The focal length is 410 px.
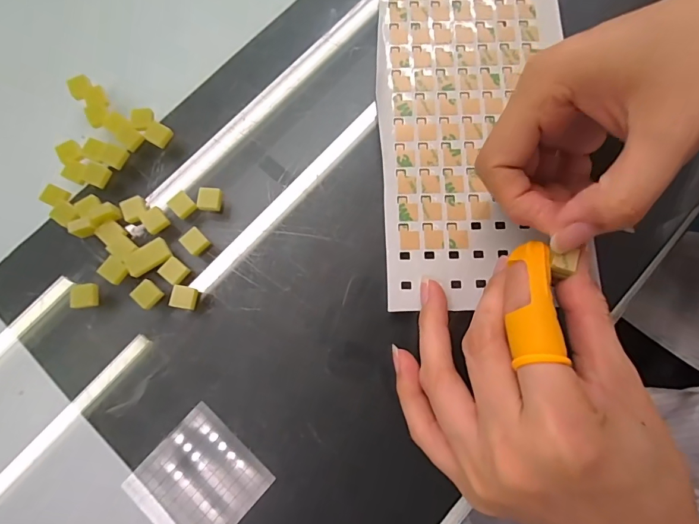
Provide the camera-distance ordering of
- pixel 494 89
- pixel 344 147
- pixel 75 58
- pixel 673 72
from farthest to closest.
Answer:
1. pixel 75 58
2. pixel 344 147
3. pixel 494 89
4. pixel 673 72

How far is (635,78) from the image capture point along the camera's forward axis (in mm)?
139

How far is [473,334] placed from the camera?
164 mm

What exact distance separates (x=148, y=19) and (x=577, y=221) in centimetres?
110.8

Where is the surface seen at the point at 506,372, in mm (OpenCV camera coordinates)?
(58, 41, 151)

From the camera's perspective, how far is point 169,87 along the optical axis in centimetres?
105.8

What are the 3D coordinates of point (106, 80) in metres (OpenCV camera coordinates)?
(-0.592, -0.443, 0.999)

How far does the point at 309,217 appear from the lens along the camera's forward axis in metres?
0.857

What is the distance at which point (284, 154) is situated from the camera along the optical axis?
101.0cm

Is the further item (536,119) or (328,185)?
(328,185)

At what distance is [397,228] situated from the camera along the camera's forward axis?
204mm

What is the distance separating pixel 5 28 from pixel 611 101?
1.170 meters

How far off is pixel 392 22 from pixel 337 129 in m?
0.821

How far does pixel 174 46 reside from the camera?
3.289 feet

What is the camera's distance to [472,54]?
22.5cm

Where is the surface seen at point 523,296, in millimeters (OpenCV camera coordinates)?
(66, 13, 156)

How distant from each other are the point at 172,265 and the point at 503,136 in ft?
0.518

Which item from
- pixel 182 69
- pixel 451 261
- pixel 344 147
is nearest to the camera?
pixel 451 261

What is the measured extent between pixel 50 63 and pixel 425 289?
1.136m

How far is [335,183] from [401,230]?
0.675 m

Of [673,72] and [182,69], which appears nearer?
[673,72]

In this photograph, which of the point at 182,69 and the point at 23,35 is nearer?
the point at 23,35

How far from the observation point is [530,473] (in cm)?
13.6
